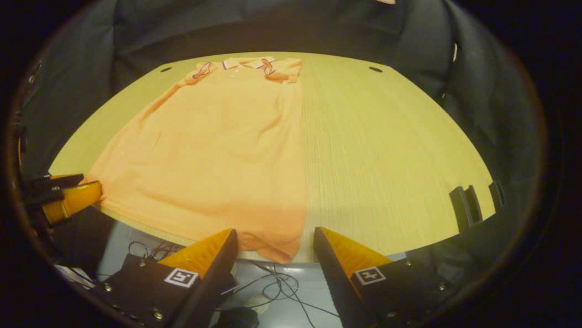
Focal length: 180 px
The estimated distance from the table seen at (x=390, y=159) to the point at (x=164, y=130) is 13 inches.
The estimated distance from the point at (x=255, y=149) to the point at (x=170, y=119) is 7 inches.
The estimated distance from the point at (x=199, y=258) to the point at (x=415, y=138) is 13 inches.
The estimated distance from the point at (x=348, y=107) to the point at (x=322, y=204) is 8 inches.
The range from the camera to the table seen at (x=390, y=159) is 8 inches.
